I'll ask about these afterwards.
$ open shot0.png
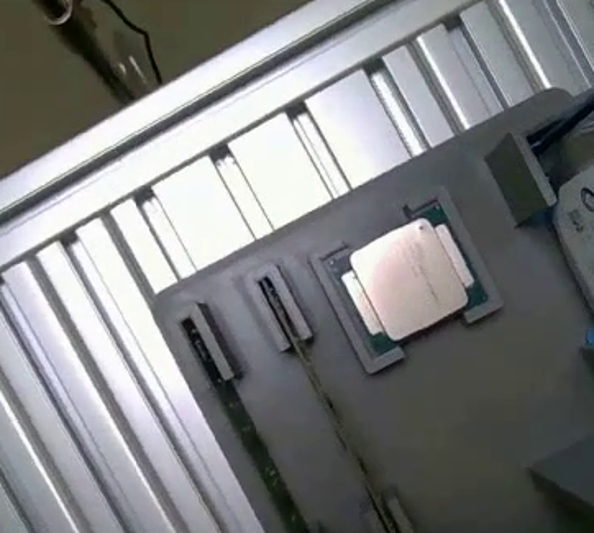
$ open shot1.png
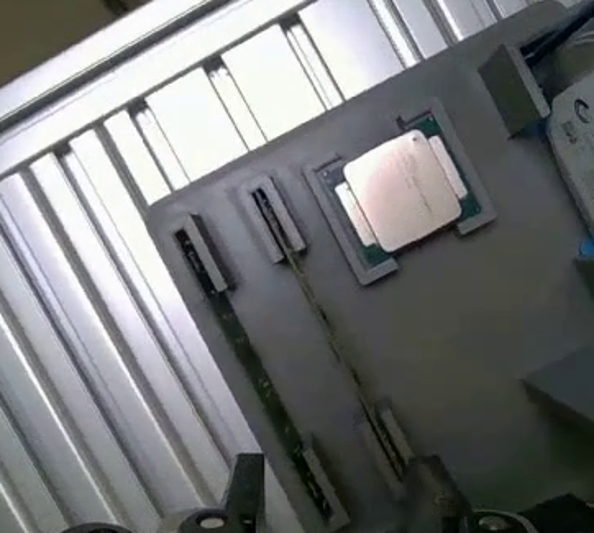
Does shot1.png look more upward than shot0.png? no
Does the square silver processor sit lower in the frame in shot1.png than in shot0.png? no
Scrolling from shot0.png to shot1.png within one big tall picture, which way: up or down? down
